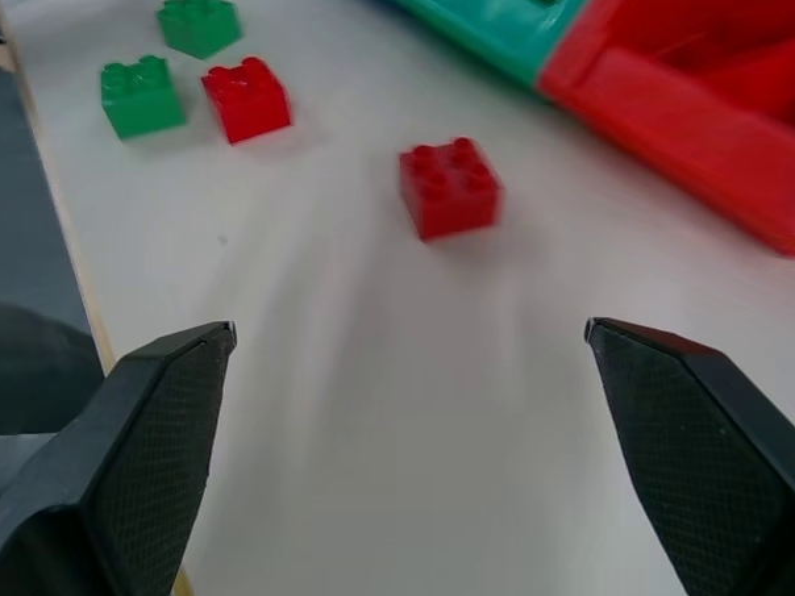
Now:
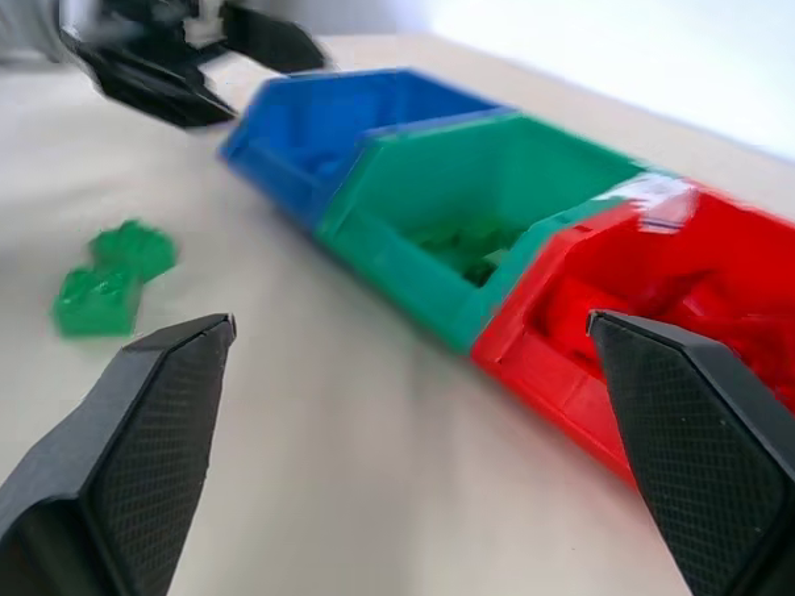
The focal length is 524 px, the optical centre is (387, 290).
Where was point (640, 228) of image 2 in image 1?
out of view
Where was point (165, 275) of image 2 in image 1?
[230, 48]
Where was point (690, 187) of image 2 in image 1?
out of view
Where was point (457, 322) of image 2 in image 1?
[526, 51]
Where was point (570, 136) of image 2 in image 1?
out of view
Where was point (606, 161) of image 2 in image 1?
out of view
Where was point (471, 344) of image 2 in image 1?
[541, 70]
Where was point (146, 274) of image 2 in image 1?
[213, 46]
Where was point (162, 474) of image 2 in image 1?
on the gripper
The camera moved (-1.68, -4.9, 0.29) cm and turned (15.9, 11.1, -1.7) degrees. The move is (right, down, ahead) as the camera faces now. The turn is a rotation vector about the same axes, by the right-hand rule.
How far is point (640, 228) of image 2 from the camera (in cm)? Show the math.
Match in image 1: out of view, so can't triangulate
Depth by eye ≈ 26.4 cm
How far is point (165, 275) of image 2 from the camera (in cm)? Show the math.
Match in image 1: (230, 48)
Lens distortion: small
With the camera's turn undone = (230, 48) rotated by (-15.9, -11.1, 1.7) degrees = (136, 191)
Parallax in y = 191 - 275 = -84 px
Pixels from centre = 191 - 290 = -99 px
Depth = (focal length × move down - pixels from centre × move ahead) / parallax = (524 × (-4.9) - (-99) × 0.29) / (-84) = (-2567.6 - (-28.71)) / (-84) = -2538.89 / (-84) = 30.2 cm
